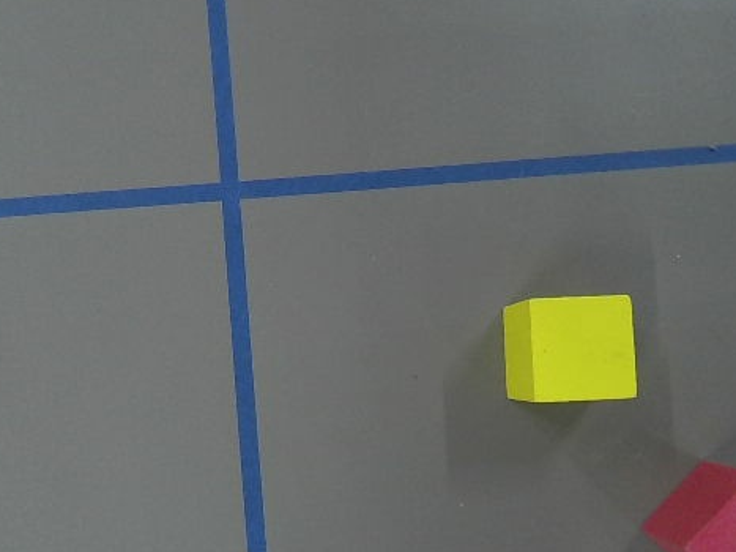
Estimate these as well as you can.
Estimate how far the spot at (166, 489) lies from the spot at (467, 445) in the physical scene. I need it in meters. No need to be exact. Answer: Roughly 0.16 m
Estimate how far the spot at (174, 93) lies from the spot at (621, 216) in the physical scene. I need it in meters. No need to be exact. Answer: Roughly 0.25 m
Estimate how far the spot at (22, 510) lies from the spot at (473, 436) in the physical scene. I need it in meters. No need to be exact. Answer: Roughly 0.24 m
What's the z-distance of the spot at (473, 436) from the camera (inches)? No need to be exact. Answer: Roughly 15 in
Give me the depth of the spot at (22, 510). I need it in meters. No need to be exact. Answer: Roughly 0.37 m
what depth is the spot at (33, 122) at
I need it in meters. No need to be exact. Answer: Roughly 0.39 m
